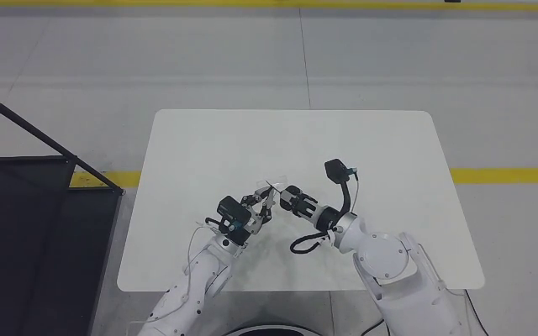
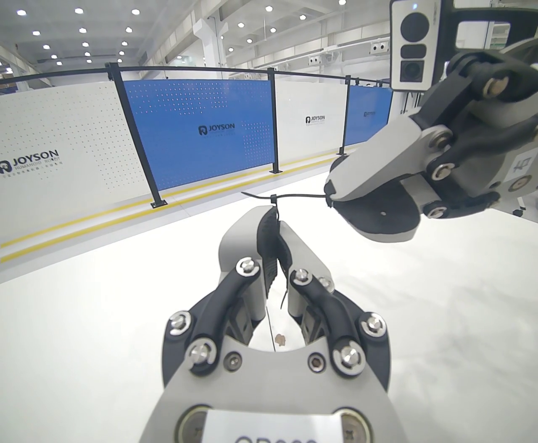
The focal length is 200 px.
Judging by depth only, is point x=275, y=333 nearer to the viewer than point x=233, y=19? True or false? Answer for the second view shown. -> True.
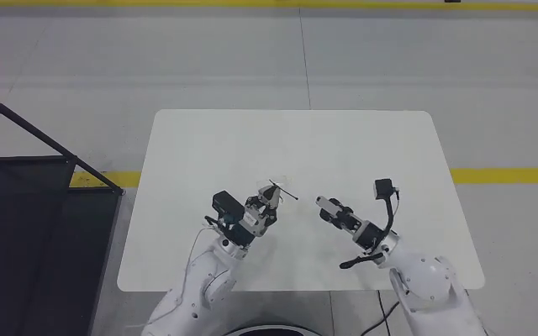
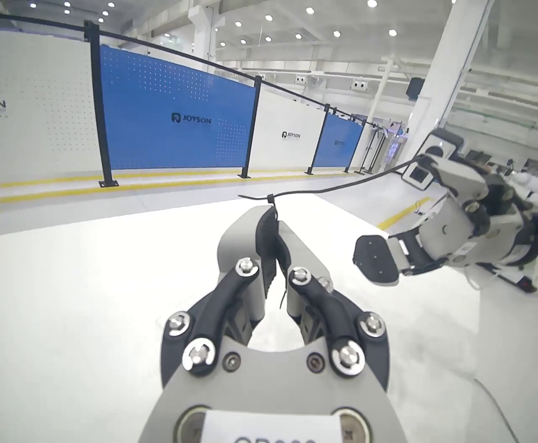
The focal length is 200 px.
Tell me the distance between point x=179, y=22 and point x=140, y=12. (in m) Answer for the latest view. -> 0.95m.
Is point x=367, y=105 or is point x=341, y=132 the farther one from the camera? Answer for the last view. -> Point x=367, y=105.
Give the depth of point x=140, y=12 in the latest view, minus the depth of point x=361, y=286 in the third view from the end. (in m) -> 3.59m.
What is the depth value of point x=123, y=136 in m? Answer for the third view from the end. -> 1.59m.
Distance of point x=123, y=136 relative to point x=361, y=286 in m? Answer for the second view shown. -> 2.04m.
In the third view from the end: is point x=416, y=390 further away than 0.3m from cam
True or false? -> False.
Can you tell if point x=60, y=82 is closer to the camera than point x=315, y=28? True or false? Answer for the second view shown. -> True.
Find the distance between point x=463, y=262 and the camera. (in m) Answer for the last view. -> 0.17m.
